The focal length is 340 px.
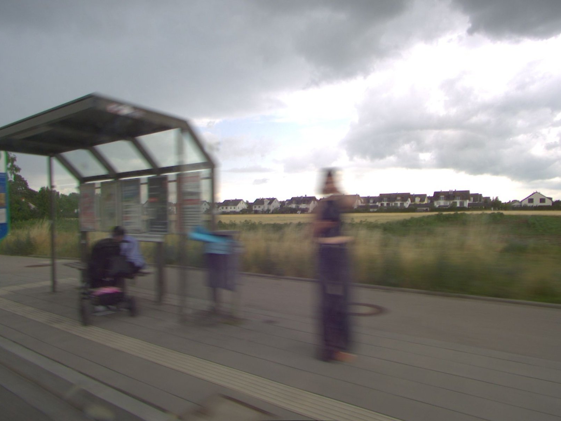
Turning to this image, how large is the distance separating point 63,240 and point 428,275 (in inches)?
646

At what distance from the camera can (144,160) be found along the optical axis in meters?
5.46

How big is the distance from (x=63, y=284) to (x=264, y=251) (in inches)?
168

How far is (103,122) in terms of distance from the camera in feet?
15.3

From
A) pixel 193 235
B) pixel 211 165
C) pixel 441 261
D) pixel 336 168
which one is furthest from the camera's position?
pixel 441 261

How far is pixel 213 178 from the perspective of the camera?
15.9ft

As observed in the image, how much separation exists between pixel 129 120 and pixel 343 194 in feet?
9.73

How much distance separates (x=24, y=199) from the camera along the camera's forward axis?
65.6 m

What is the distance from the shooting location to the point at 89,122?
4650 millimetres

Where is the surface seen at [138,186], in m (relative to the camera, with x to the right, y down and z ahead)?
(-2.35, -0.37, 5.83)

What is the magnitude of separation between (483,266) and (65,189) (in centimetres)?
791

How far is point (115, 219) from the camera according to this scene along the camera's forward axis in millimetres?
6241

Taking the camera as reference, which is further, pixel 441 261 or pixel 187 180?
pixel 441 261

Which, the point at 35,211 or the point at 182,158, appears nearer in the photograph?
the point at 182,158

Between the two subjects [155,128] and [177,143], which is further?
[155,128]

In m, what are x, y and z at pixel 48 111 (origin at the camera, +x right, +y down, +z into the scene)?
(-2.68, -1.11, 4.14)

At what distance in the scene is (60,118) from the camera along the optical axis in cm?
401

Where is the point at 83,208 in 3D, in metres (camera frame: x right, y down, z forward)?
(-3.83, -0.02, 6.90)

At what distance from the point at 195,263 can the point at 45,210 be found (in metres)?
74.2

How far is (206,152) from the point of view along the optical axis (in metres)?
4.73

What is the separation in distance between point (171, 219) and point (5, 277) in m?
5.84

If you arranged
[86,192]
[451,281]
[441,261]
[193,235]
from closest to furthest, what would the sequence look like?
[193,235], [451,281], [441,261], [86,192]

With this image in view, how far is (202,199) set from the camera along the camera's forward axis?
484 centimetres
